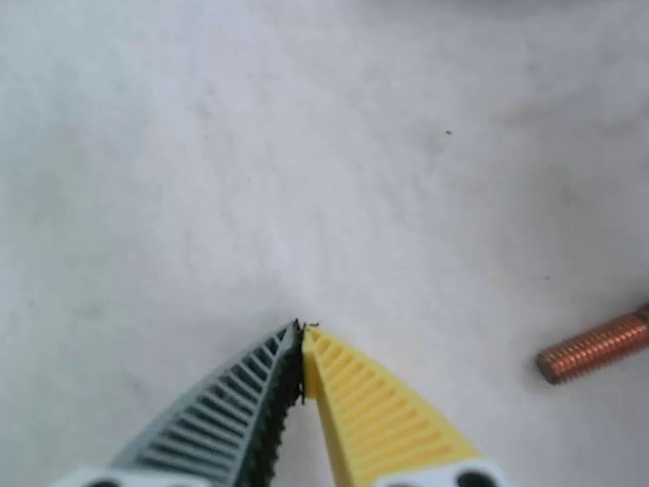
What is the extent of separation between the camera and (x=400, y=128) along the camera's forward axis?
15.5 centimetres

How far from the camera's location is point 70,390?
0.486 feet

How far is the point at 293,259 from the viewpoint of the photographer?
150 mm

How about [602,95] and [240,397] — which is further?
[602,95]

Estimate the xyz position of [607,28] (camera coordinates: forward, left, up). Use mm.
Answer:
(155, -95, 72)

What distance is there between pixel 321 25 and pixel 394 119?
0.044 meters

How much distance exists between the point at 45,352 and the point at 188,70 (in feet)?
0.352

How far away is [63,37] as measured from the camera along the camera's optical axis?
0.173 meters

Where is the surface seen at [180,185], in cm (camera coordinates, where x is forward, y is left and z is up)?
(15.8, 4.9, 2.0)

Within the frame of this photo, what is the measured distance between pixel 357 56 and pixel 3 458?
6.92 inches

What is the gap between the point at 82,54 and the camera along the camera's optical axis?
0.171m

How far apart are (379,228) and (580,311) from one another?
0.065 m

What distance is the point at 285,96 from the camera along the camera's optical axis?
161 mm

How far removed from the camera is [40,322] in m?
0.153

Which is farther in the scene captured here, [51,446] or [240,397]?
[51,446]

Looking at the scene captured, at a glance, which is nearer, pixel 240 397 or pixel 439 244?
pixel 240 397

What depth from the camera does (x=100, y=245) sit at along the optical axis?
15.7cm
